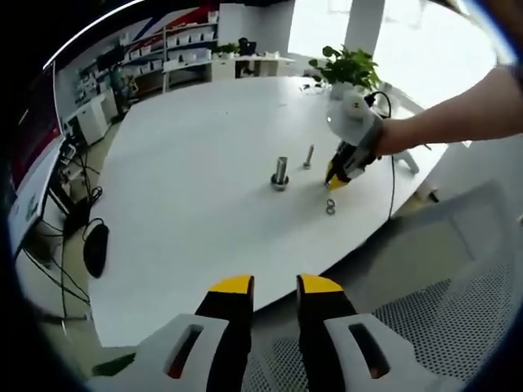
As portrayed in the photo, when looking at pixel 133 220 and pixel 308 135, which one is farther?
pixel 308 135

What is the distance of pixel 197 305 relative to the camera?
0.638ft

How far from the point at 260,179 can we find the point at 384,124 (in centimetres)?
25.9

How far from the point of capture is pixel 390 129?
205 mm

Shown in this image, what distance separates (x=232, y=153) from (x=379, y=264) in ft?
1.32

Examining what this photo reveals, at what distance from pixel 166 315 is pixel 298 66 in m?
4.35

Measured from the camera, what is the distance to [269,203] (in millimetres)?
320

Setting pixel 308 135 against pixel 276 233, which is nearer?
pixel 276 233

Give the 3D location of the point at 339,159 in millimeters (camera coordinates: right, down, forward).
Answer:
(133, -80, 325)

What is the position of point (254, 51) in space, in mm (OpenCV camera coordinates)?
(-405, -3060, 2614)

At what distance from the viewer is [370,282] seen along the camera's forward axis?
233mm

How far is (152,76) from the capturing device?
114.01 inches

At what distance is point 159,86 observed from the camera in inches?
126.76

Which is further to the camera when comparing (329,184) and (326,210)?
(329,184)

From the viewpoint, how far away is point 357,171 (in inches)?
10.78

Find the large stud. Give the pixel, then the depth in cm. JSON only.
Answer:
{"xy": [280, 172], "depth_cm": 31.2}

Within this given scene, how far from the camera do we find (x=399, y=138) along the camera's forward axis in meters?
0.20

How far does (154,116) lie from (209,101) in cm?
25.4
